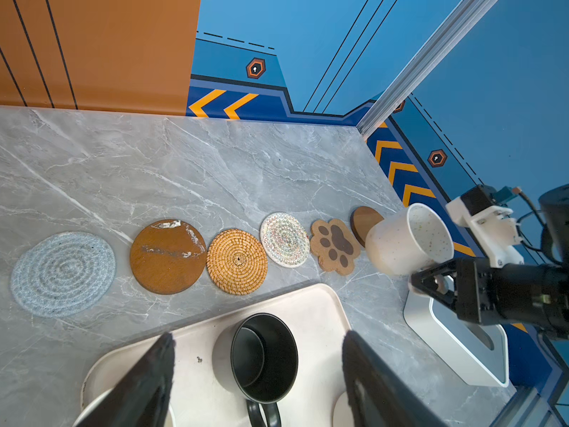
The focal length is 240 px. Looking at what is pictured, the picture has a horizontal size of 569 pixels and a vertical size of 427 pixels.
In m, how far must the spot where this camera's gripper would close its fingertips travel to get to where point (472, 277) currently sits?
0.29

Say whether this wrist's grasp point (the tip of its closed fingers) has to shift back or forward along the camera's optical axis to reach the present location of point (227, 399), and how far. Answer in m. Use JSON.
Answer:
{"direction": "forward", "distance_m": 0.216}

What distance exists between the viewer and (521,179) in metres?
0.58

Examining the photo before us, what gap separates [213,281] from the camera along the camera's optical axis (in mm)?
371

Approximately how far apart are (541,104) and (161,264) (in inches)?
30.80

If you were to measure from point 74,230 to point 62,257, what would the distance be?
0.132ft

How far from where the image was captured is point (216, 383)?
312 millimetres

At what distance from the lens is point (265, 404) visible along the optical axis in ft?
0.80

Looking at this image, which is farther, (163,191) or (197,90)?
(197,90)

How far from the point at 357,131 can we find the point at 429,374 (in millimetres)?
617

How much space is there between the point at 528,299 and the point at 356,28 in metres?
0.53

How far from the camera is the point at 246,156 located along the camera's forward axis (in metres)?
0.53

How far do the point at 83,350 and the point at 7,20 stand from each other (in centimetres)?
42.4

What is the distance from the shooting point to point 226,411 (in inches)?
11.98

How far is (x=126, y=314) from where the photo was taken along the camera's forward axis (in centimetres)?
30.0

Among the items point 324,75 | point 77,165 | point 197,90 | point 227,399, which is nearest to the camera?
point 227,399

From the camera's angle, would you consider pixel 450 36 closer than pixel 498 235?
No

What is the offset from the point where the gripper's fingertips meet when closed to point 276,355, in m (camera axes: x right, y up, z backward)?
(-0.002, -0.127, -0.228)

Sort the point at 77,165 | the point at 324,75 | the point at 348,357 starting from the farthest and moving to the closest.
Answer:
1. the point at 324,75
2. the point at 77,165
3. the point at 348,357

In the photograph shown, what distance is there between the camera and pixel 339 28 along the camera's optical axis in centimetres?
51.6

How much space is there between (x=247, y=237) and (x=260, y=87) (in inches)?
13.46

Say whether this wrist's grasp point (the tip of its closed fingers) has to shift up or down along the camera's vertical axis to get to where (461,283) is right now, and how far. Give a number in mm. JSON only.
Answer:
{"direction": "down", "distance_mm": 24}

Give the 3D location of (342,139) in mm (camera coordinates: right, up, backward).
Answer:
(169, 209, -735)

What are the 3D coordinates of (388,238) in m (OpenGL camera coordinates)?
(0.156, -0.035, -0.385)

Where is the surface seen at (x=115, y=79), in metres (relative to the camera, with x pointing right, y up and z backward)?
(-0.309, 0.230, -0.402)

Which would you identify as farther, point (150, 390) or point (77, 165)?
point (77, 165)

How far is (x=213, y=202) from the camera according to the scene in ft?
1.43
